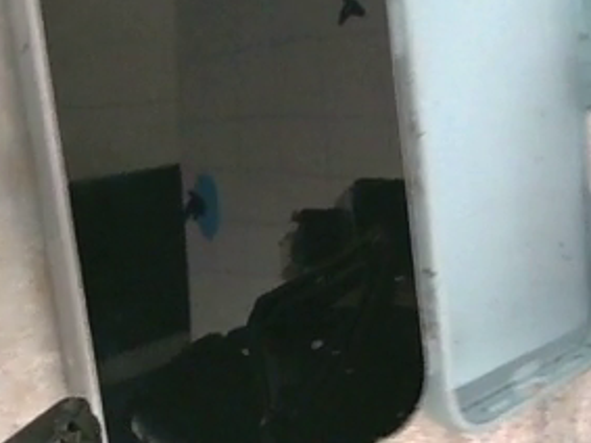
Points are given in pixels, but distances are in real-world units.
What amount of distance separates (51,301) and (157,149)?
0.089 feet

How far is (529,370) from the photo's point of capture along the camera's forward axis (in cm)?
20.0

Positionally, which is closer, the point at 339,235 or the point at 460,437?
the point at 339,235

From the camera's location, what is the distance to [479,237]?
7.26 inches

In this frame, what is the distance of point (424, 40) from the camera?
171 millimetres

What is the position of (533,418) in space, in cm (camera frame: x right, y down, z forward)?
(5.9, 4.9, 20.4)

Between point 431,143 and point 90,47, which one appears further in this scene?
point 431,143

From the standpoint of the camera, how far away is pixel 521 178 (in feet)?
0.635

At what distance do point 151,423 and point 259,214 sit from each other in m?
0.036

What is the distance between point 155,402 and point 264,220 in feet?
0.109

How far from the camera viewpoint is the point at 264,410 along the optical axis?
0.457 feet

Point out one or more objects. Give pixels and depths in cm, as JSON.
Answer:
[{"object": "pale blue case", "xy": [506, 155], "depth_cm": 19.0}, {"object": "bare black glossy phone", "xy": [220, 72], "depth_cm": 13.0}]

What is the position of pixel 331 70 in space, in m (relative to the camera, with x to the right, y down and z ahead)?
(0.006, -0.027, 0.145)

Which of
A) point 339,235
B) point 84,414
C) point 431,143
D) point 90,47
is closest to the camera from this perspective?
point 84,414

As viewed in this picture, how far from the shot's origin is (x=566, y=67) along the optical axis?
8.01 inches

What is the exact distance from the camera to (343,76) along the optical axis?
14.7 cm

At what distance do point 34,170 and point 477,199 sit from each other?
0.330ft

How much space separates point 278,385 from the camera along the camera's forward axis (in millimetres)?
141
